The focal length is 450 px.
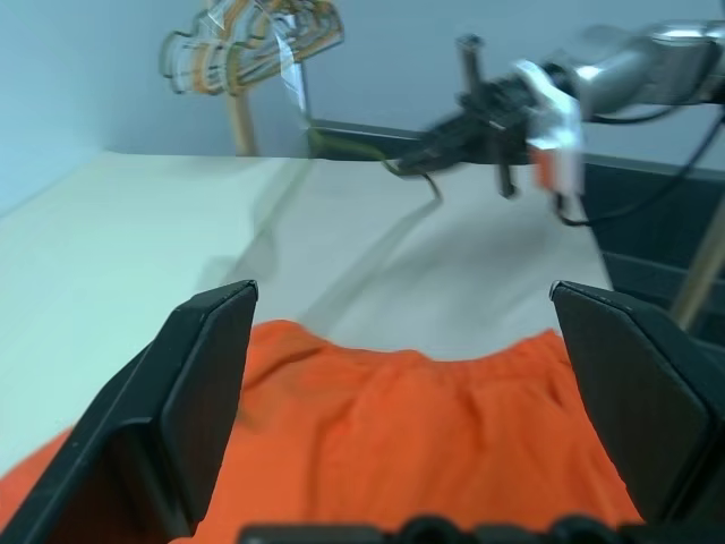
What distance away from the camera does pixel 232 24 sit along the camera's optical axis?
0.618 meters

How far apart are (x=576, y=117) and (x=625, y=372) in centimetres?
25.5

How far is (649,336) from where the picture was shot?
72 millimetres

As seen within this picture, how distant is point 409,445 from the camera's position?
0.922 feet

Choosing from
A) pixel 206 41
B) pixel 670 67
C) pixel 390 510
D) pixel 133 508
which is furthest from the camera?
pixel 206 41

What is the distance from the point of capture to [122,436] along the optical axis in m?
0.059

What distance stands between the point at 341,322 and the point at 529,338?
0.540 feet

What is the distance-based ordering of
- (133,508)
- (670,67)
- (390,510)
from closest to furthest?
(133,508) < (390,510) < (670,67)

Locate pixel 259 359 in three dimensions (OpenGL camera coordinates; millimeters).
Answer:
(-77, -66, -342)

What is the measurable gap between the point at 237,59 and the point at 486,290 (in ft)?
1.511

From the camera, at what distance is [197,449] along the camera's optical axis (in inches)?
2.72

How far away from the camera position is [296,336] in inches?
14.59

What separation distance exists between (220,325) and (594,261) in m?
0.447

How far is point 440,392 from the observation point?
1.001ft

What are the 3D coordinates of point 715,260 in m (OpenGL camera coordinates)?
(0.513, 0.020, -0.635)

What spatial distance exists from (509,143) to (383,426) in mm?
212

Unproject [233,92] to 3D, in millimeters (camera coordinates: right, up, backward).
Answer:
(-175, 250, -610)

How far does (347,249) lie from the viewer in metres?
0.507

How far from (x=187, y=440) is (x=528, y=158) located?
1.034 ft

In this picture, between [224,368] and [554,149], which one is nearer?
[224,368]

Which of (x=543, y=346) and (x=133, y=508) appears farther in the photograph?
(x=543, y=346)

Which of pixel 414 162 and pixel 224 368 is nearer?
pixel 224 368

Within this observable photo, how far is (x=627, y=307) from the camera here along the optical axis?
7.9cm
